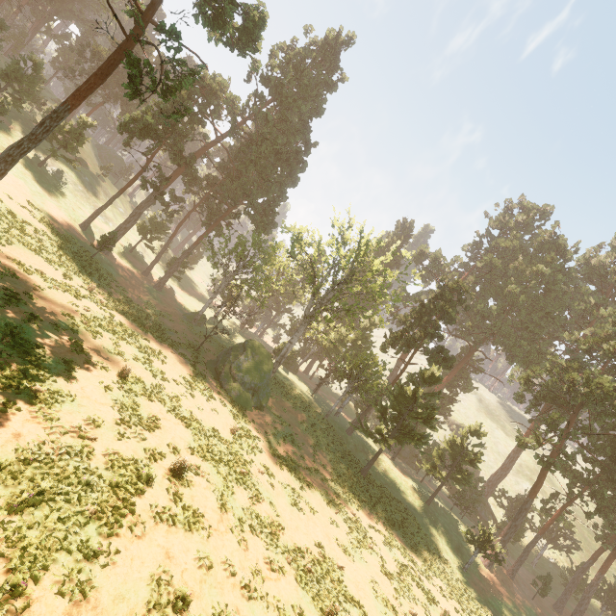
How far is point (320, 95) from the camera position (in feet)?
134

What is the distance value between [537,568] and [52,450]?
69910mm

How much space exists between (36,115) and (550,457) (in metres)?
90.3

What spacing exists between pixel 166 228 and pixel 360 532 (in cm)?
4482

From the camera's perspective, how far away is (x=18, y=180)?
30938mm

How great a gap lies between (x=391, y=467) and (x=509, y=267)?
36.8 m

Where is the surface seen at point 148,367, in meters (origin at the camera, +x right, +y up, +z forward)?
(-10.48, -3.89, 20.27)

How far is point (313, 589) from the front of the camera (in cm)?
1401

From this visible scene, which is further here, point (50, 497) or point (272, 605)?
point (272, 605)

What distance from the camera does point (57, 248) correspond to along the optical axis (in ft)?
86.4

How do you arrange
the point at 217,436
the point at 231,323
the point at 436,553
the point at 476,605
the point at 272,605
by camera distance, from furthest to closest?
the point at 231,323, the point at 436,553, the point at 476,605, the point at 217,436, the point at 272,605

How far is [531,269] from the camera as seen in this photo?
5025 cm

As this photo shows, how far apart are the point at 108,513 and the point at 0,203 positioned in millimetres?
27119

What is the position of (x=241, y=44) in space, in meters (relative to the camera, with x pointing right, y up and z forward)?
(-5.15, 20.29, 23.73)

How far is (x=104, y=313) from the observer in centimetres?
2262

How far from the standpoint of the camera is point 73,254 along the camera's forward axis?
28.6m

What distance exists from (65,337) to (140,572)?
40.5ft

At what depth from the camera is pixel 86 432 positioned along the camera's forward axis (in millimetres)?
11688

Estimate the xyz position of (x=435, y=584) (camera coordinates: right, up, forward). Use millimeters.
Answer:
(9963, -21619, 24062)

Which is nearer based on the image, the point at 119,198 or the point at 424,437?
the point at 424,437

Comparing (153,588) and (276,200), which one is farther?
(276,200)

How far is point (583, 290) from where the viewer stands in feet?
165

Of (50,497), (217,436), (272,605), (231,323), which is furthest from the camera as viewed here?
(231,323)
